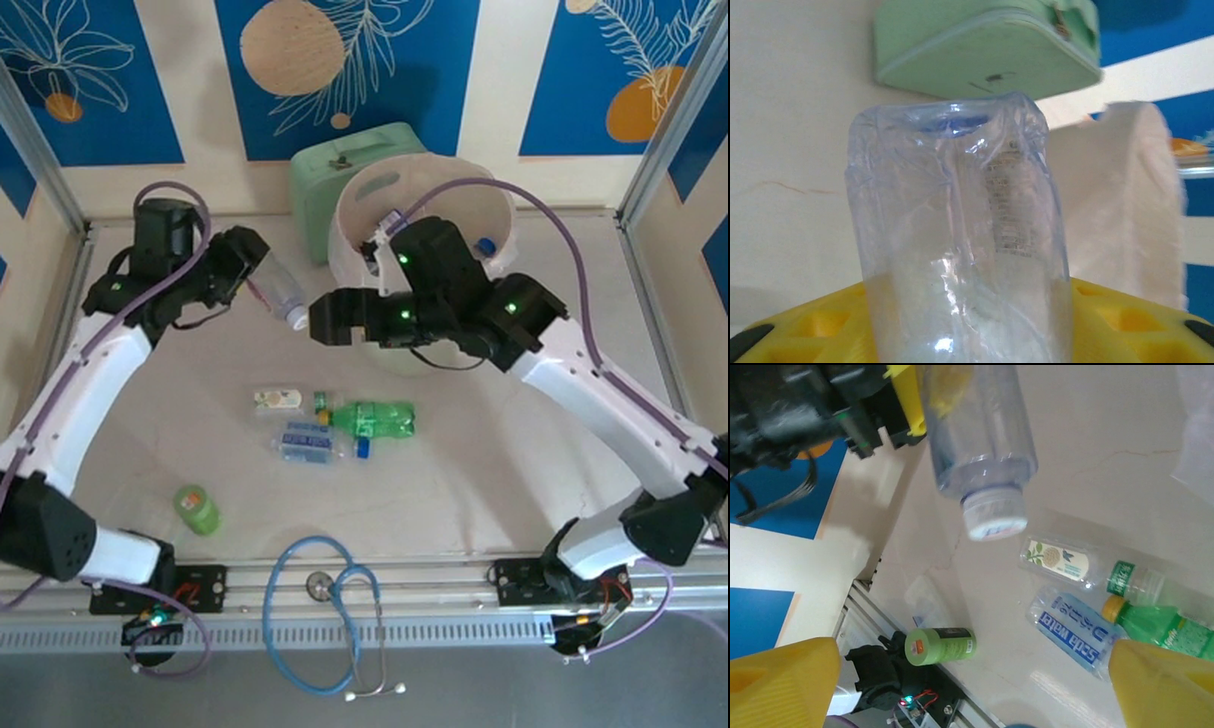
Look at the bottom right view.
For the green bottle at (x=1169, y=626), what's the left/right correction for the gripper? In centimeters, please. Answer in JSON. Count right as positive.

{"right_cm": 18.5}

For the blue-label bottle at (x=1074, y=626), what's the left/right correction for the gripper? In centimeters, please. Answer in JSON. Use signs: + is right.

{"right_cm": 11.3}

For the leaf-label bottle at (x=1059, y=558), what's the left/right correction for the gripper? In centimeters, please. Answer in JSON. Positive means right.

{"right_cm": 10.2}

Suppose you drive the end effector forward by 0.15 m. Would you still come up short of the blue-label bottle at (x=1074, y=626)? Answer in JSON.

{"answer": true}

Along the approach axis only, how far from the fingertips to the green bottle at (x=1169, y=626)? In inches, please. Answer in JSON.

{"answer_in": 5.8}

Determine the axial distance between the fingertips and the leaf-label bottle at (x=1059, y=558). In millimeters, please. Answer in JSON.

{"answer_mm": 241}

